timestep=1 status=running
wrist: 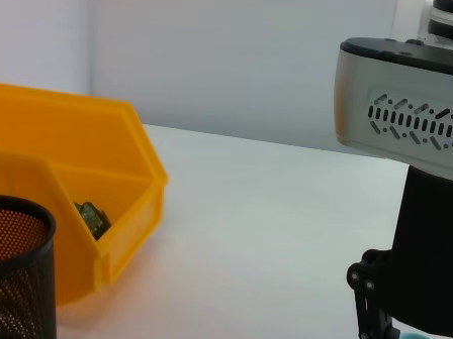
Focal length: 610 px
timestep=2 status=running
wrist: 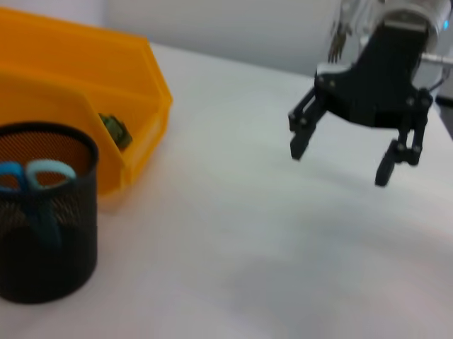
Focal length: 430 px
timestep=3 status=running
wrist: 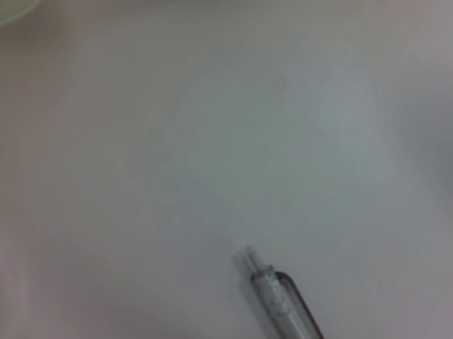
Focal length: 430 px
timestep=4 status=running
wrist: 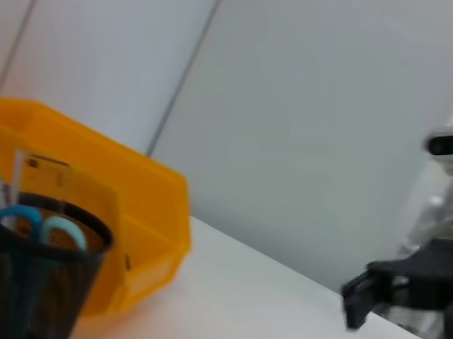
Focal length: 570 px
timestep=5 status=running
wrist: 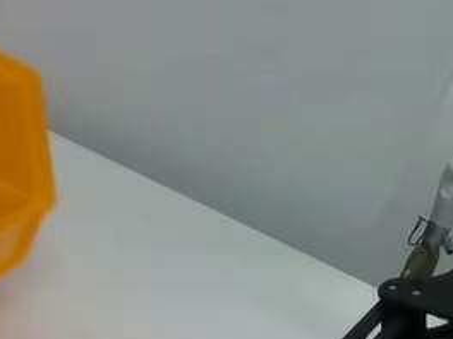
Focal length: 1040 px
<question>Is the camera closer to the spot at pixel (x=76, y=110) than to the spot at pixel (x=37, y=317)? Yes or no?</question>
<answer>No</answer>
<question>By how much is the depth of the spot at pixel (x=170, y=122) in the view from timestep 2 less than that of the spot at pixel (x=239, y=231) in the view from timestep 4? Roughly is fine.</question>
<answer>36 centimetres</answer>
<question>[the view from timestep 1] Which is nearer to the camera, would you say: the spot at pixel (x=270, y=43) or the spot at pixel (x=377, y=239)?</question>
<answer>The spot at pixel (x=377, y=239)</answer>
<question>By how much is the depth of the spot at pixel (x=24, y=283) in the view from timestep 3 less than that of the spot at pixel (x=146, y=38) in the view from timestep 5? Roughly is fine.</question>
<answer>71 centimetres</answer>
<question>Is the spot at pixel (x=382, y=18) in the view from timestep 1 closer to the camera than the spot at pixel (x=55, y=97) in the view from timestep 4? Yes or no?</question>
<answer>No</answer>
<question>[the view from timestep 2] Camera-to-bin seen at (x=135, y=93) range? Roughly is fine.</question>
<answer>46 centimetres</answer>
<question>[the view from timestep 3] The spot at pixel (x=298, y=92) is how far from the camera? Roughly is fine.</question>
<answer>21 centimetres</answer>
